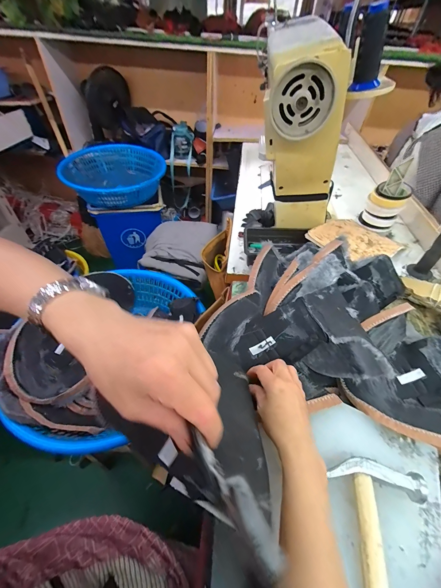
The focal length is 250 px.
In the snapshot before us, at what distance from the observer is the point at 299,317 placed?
1.332ft

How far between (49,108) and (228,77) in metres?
1.39

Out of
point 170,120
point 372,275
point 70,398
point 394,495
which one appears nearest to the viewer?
point 394,495

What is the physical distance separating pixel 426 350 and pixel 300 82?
0.51 m

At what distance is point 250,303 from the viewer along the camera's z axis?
46.5cm

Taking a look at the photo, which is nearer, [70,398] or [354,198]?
[70,398]

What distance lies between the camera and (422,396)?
402 mm

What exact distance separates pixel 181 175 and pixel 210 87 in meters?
0.51

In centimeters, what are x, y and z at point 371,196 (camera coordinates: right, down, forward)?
(44.6, -28.9, 72.7)

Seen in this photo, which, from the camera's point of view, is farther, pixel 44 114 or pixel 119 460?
pixel 44 114

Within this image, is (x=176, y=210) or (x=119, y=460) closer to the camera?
(x=119, y=460)

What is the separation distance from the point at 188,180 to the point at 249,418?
1.70 metres

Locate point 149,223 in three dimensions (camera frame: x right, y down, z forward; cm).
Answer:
(-42.6, -42.4, 147.5)

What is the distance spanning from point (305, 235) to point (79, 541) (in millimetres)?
732

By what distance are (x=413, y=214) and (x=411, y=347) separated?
1.682 ft

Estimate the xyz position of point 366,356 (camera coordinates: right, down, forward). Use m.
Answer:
(0.242, 0.103, 0.407)

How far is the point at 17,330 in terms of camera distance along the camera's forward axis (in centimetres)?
60.6

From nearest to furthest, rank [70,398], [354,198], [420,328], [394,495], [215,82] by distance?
[394,495] → [420,328] → [70,398] → [354,198] → [215,82]

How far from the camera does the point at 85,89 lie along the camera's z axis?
139.8cm

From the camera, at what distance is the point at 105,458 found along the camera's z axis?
980mm

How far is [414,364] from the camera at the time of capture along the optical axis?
425 mm

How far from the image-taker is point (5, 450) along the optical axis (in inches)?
39.22

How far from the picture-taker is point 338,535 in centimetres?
27.3
